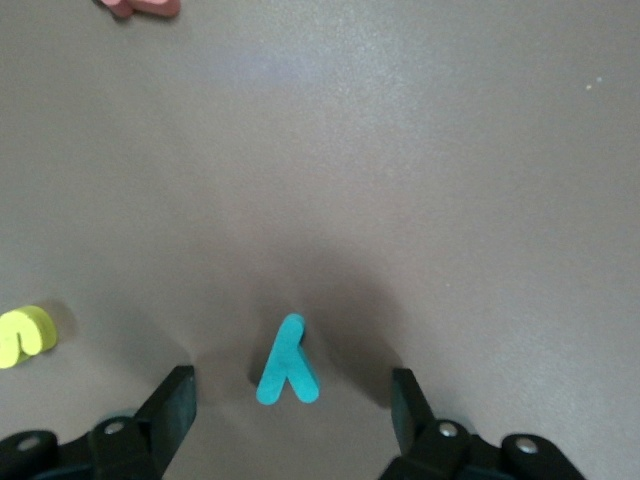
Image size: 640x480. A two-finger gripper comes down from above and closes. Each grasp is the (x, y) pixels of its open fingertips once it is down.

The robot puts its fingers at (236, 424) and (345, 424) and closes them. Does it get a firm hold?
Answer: No

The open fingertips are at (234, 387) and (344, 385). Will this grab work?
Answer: Yes

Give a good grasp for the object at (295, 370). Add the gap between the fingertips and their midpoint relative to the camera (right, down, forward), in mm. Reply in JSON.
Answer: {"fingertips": [[214, 374], [357, 353]], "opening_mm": 55, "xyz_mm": [-14, 47, 148]}

